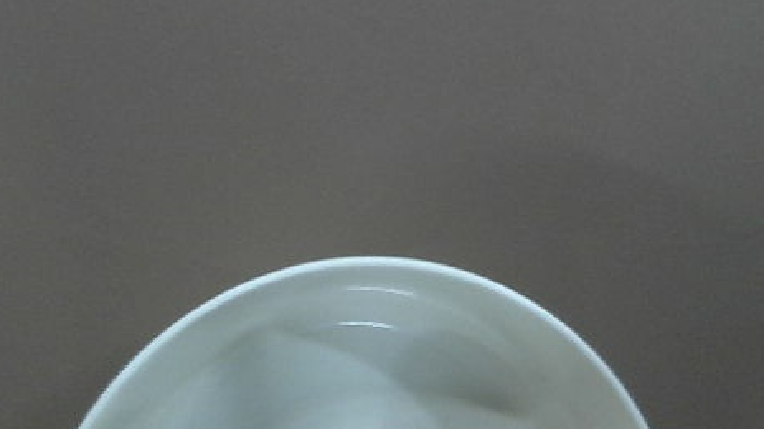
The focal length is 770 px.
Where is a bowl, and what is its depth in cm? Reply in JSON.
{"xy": [291, 416], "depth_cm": 17.9}
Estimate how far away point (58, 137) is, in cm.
18.5
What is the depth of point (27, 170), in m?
0.184
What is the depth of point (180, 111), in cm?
18.9
